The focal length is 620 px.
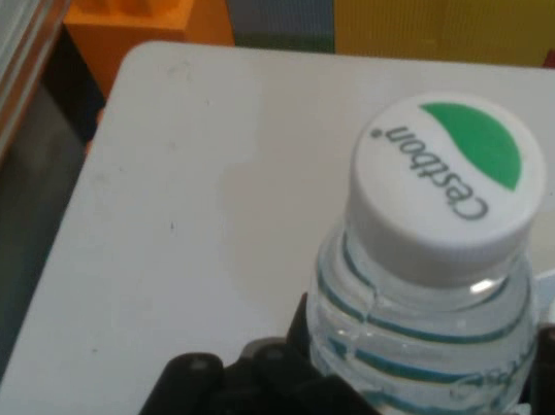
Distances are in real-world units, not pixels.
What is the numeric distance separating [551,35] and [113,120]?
1.907 feet

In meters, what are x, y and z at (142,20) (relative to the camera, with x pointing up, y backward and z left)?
(0.215, -0.723, 0.154)

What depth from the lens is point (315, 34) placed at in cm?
88.1

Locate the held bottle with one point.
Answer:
(438, 273)

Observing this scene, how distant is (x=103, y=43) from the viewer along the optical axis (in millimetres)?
755

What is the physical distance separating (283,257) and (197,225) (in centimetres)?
7.5

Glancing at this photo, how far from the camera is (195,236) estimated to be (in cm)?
48.8

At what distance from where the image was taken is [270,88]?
0.554 m

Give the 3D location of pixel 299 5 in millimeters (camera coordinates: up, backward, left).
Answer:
(271, -840, -30)

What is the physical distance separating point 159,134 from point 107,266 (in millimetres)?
126

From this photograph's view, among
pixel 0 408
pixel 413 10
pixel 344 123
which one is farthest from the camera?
pixel 413 10

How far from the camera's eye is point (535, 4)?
0.775 meters

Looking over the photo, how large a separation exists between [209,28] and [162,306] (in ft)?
1.475

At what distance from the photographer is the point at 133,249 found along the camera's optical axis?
1.601 feet

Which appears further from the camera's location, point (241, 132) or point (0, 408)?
point (241, 132)

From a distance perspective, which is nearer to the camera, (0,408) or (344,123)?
(0,408)

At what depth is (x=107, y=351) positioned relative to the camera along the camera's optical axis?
451 mm

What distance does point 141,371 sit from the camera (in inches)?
17.40
